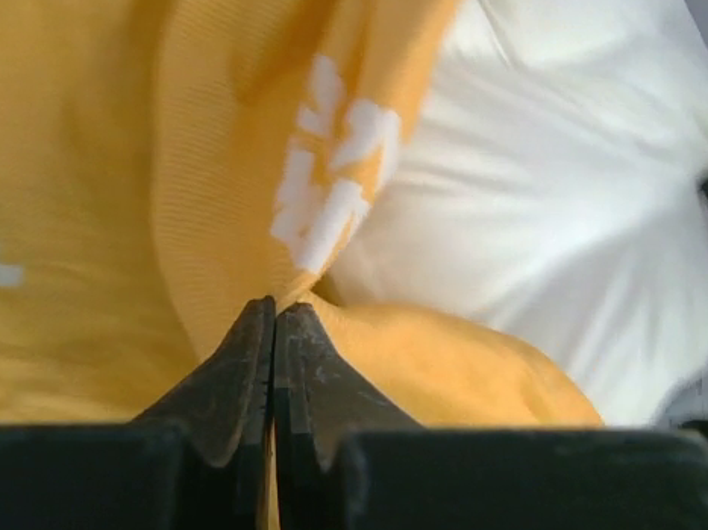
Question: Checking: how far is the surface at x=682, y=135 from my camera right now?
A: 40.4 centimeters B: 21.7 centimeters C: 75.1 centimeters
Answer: A

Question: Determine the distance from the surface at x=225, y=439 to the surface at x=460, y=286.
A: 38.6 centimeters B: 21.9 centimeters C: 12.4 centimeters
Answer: B

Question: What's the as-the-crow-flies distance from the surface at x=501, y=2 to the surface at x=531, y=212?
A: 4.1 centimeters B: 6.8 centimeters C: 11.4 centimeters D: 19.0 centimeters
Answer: C

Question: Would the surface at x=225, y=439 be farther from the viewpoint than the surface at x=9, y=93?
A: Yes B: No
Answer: B

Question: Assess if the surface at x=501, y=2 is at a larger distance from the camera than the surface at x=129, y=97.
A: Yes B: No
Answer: A

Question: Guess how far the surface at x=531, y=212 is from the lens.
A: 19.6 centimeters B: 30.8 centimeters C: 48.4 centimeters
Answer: B

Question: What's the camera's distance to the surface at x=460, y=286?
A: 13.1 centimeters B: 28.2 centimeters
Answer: B

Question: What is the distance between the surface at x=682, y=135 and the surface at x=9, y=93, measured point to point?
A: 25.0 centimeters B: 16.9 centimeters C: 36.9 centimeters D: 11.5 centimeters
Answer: C

